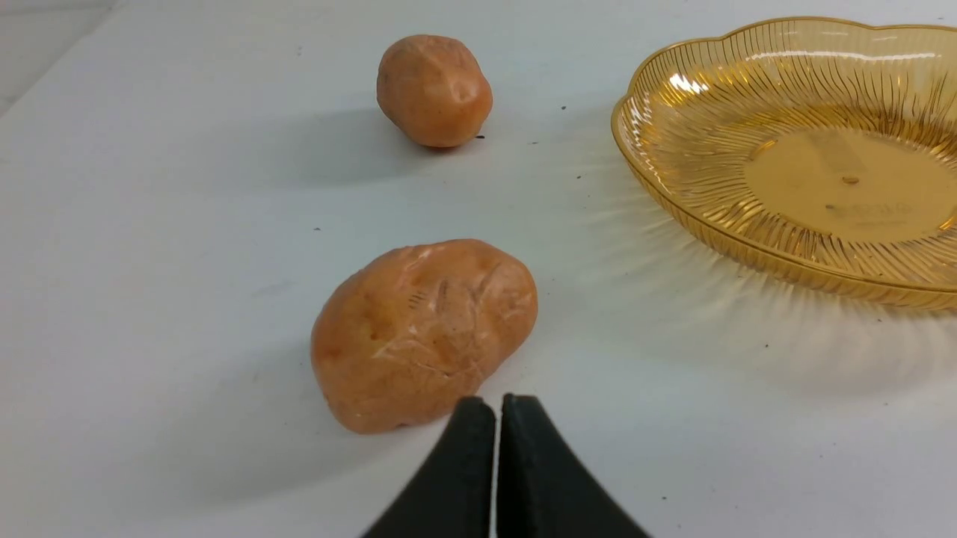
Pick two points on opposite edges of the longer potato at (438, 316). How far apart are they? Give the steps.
Physical size ≈ 9.0 cm
Edges: (323, 396), (520, 261)
Apparent size = √((520 - 323)² + (396 - 261)²) = 239 px
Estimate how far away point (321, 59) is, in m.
0.535
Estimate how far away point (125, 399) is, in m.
0.292
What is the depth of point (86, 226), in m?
0.388
